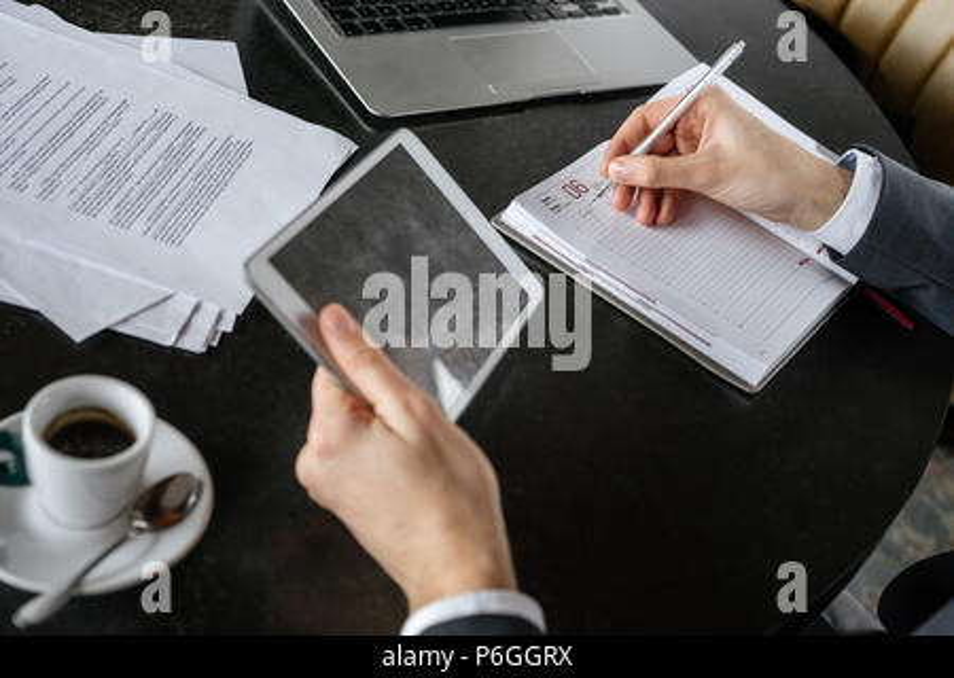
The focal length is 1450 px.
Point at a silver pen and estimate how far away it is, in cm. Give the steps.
Location: (683, 106)
Endpoints: (592, 202), (743, 41)
Span in pixels = √((743 − 592)² + (202 − 41)²) = 221 px
Actual span ≈ 14.5 cm
Distance from the camera = focal length × actual span ÷ span in pixels = 1450 × 14.5 ÷ 221 = 95.1 cm
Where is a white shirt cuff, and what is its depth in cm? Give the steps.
Location: (475, 609)
Endpoints: (405, 621), (537, 604)
Span in pixels = √((537 − 405)² + (621 − 604)²) = 133 px
Actual span ≈ 6.3 cm
Distance from the camera = focal length × actual span ÷ span in pixels = 1450 × 6.3 ÷ 133 = 68.7 cm
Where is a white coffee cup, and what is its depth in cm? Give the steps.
Location: (79, 475)
Endpoints: (77, 528), (96, 376)
Span in pixels = √((96 − 77)² + (528 − 376)²) = 153 px
Actual span ≈ 7.1 cm
Distance from the camera = focal length × actual span ÷ span in pixels = 1450 × 7.1 ÷ 153 = 67.3 cm
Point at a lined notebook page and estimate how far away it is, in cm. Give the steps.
Location: (687, 270)
Endpoints: (518, 198), (815, 320)
Span in pixels = √((815 − 518)² + (320 − 198)²) = 321 px
Actual span ≈ 20.0 cm
Distance from the camera = focal length × actual span ÷ span in pixels = 1450 × 20.0 ÷ 321 = 90.3 cm
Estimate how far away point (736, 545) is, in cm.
77.5
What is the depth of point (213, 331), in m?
0.804
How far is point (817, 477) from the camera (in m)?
0.820
